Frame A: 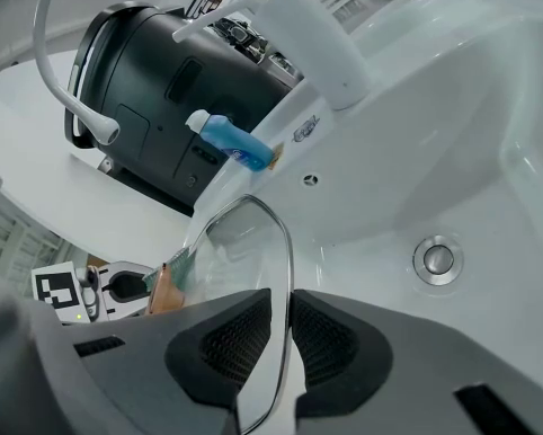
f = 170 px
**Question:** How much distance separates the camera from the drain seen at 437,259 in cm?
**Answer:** About 14.6 centimetres.

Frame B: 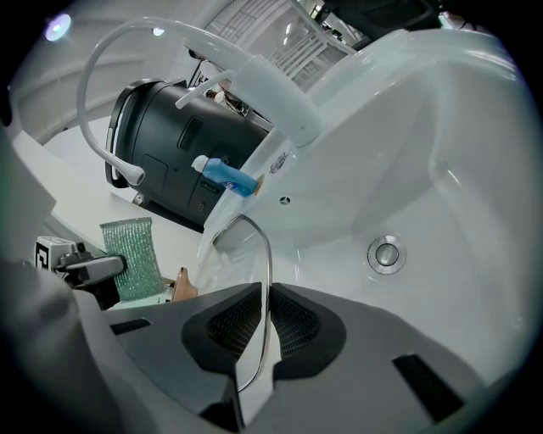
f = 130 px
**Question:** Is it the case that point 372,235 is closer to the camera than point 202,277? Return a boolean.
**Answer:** True

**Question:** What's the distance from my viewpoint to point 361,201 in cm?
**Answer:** About 17.3 centimetres.

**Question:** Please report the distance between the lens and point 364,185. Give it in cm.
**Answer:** About 15.6 centimetres.

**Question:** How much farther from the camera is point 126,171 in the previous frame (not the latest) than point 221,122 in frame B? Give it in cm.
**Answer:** 12.7 centimetres.

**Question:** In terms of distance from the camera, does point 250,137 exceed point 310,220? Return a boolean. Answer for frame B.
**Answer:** True

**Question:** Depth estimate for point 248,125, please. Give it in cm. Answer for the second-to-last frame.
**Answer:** About 44.3 centimetres.

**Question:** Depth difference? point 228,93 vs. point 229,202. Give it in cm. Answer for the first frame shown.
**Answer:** About 8.9 centimetres.

